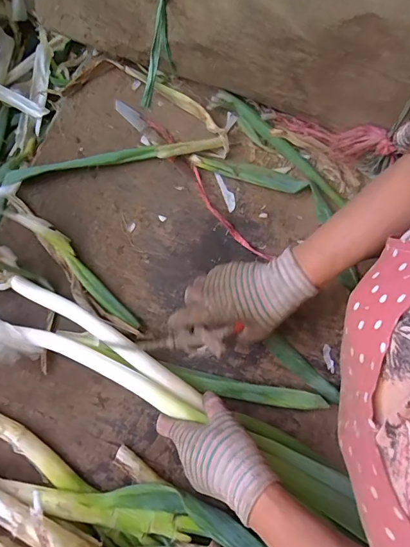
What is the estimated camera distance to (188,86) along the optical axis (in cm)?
62.1

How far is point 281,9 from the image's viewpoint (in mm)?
409

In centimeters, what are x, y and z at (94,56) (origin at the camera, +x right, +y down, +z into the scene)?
(-17.5, -34.6, 61.2)

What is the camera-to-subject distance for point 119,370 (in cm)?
51.9

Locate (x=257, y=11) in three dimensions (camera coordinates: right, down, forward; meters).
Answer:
(0.058, -0.287, 0.424)

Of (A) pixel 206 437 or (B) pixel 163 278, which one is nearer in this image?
(A) pixel 206 437

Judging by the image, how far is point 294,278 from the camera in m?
0.462

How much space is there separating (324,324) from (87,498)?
0.371 meters

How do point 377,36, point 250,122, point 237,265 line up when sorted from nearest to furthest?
point 377,36 < point 237,265 < point 250,122

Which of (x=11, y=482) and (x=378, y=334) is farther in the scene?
(x=11, y=482)

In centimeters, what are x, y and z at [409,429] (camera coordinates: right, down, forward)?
(13.7, 10.4, 28.4)

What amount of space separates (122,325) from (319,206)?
32.3 centimetres

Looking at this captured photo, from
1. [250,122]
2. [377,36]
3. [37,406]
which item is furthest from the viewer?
[250,122]

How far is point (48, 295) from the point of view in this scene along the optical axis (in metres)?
0.562

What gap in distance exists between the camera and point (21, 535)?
1.534 feet

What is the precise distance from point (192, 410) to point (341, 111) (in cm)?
43.0

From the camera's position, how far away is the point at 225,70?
0.531m

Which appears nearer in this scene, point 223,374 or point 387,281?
point 387,281

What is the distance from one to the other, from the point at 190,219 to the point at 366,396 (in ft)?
1.176

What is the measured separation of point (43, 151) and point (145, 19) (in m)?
0.247

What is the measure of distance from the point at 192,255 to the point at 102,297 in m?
0.142

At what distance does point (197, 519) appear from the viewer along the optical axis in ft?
1.637

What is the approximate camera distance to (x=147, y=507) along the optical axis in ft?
1.640
